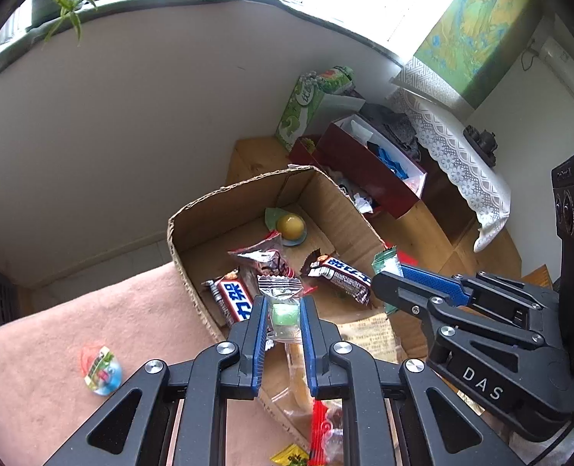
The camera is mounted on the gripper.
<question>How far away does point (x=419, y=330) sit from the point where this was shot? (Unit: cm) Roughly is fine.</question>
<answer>21 centimetres</answer>
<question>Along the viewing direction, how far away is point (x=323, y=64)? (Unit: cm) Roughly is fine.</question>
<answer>57 centimetres</answer>
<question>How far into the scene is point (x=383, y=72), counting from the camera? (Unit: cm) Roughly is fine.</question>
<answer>69 centimetres</answer>
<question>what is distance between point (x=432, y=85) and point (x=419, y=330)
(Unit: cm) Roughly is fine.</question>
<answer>116 centimetres</answer>
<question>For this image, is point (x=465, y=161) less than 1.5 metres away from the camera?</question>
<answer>yep</answer>
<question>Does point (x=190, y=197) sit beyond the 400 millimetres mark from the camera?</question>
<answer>yep</answer>
